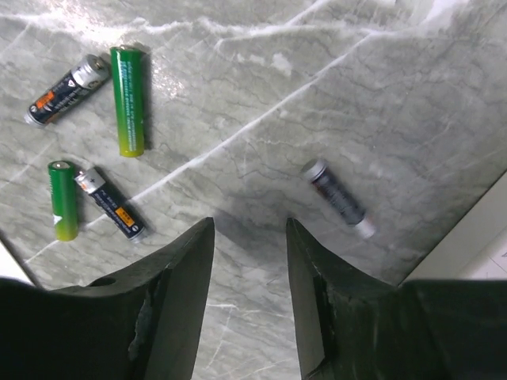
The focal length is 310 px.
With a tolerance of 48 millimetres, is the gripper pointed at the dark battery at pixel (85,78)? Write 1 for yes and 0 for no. 0
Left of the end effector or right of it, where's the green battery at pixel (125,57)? left
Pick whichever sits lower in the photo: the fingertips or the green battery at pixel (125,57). the fingertips
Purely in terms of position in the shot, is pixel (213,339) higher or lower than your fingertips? lower
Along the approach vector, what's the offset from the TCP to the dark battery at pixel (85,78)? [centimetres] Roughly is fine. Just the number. 3
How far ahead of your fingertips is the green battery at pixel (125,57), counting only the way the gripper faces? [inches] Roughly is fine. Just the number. 1
